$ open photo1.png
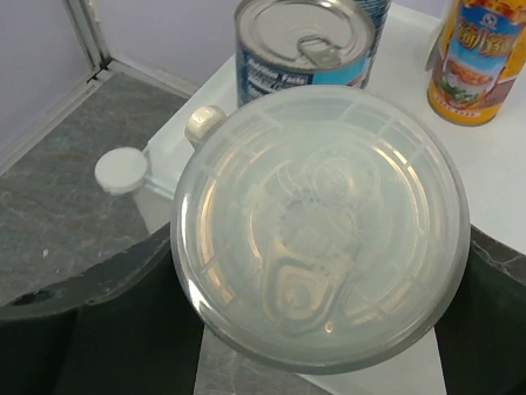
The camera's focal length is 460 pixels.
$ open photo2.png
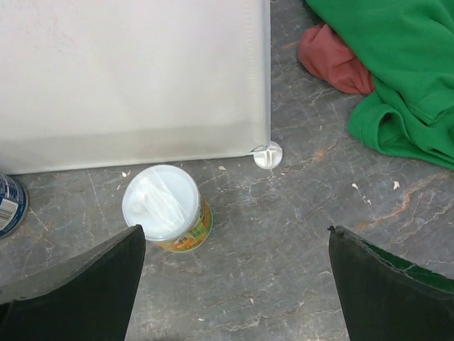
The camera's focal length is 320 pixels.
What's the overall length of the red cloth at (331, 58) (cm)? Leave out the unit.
11.2
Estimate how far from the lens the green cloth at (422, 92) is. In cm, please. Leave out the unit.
33.8
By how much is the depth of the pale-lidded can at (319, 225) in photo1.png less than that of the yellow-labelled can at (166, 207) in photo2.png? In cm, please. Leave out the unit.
20.0
